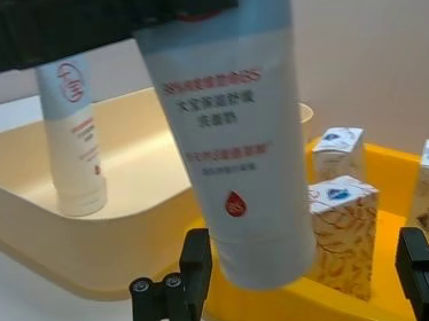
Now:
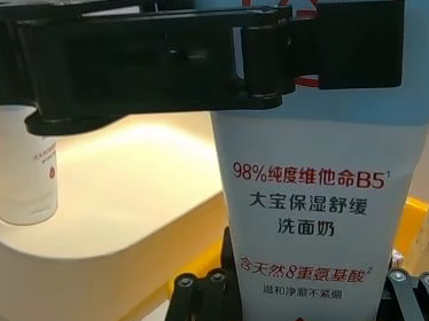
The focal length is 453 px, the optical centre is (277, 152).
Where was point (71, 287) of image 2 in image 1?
[107, 243]
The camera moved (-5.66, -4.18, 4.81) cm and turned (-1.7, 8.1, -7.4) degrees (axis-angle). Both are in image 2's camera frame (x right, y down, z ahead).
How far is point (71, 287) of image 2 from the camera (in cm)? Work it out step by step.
Match in image 1: (107, 243)
Lens distortion: small
Corrected for the turn = (107, 243) rotated by (1.7, -8.1, 7.4) degrees = (20, 207)
Shift in y = 207 − 287 = -80 px
Pixels from centre = 207 − 152 = 55 px
Depth = (focal length × move down − pixels from centre × move ahead) ÷ shift = (453 × (-4.18) − 55 × 4.81) ÷ (-80) = (-1893.54 − 264.55) ÷ (-80) = -2158.09 ÷ (-80) = 27.0 cm
